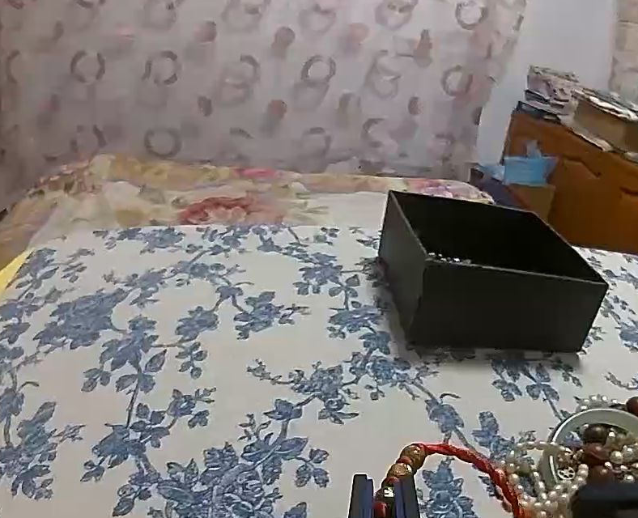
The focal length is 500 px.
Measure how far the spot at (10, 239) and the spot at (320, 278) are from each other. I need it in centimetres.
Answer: 86.0
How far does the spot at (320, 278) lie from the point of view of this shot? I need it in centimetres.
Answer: 36.5
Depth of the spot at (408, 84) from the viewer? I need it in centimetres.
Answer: 214.9
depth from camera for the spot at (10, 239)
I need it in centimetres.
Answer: 91.5
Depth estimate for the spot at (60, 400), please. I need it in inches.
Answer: 8.9
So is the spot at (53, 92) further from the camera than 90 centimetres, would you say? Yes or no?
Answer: Yes
